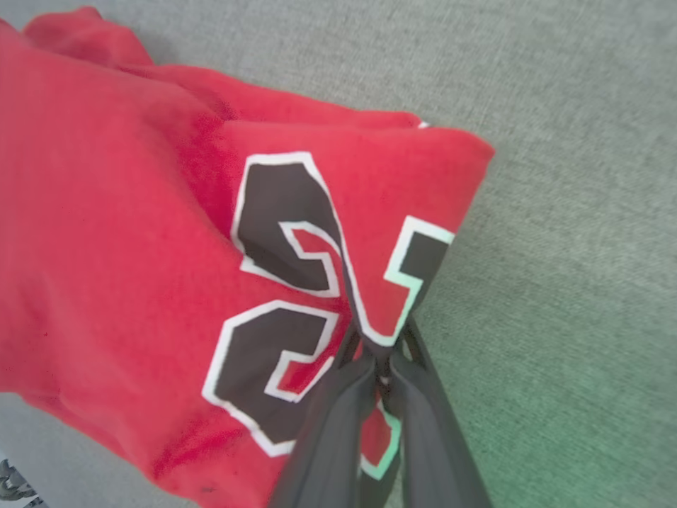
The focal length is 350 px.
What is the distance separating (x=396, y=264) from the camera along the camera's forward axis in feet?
0.231

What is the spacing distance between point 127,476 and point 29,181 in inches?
5.14

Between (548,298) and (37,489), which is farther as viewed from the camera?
(37,489)

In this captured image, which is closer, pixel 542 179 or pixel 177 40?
pixel 542 179

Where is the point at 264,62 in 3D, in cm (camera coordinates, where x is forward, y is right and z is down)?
(14.1, -2.9, -7.6)

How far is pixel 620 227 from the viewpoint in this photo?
0.304ft

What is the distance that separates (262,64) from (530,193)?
113 mm

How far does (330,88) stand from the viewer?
0.129m

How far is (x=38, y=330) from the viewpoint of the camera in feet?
0.407

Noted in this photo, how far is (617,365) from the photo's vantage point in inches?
3.55

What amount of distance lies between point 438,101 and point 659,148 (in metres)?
0.068

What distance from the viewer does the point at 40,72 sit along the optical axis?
4.33 inches

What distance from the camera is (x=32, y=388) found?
137mm

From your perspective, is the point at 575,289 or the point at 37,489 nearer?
the point at 575,289

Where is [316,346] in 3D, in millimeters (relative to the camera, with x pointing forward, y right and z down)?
(96, -6, 25)

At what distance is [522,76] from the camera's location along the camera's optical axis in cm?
10.6

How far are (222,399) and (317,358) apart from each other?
30 millimetres

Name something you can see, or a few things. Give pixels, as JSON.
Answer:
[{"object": "garment", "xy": [90, 234]}]
